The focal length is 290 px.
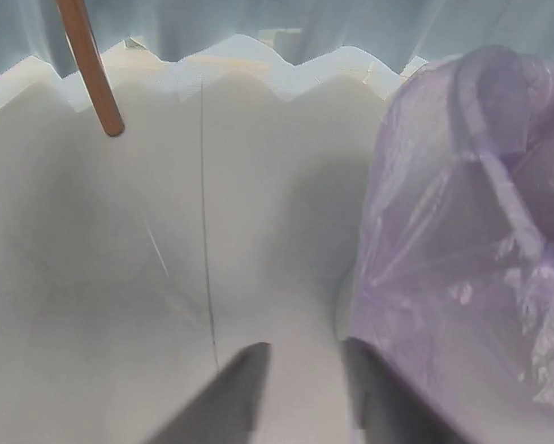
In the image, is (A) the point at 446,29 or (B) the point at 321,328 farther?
(A) the point at 446,29

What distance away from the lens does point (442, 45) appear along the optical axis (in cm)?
50.5

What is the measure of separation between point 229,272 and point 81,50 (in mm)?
297

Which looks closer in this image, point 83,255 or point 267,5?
point 83,255

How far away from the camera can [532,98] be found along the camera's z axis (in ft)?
0.449

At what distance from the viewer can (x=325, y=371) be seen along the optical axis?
0.885ft

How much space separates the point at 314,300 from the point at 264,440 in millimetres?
145

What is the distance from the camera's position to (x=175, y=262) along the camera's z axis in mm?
304

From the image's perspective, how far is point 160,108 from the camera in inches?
16.31

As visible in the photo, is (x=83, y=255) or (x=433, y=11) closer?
(x=83, y=255)

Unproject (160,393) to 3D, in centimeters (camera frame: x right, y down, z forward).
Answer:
(-10.7, 15.6, 23.9)

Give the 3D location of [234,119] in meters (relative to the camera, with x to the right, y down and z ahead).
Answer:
(-0.066, -0.153, 0.422)

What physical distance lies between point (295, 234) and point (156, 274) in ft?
0.521

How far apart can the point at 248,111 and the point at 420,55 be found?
43.6cm

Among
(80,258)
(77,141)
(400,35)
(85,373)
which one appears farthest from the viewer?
(400,35)

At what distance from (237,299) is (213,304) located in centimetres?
2.4

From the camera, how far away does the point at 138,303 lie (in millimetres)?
276

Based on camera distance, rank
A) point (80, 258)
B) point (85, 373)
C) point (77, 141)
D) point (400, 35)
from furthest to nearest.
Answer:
point (400, 35)
point (77, 141)
point (80, 258)
point (85, 373)

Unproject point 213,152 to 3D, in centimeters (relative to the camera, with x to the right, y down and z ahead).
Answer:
(-8.6, -9.3, 38.5)

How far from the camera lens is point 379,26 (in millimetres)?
456

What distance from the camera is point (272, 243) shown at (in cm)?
33.1

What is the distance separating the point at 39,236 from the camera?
0.289 metres

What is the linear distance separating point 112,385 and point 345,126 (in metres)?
0.455
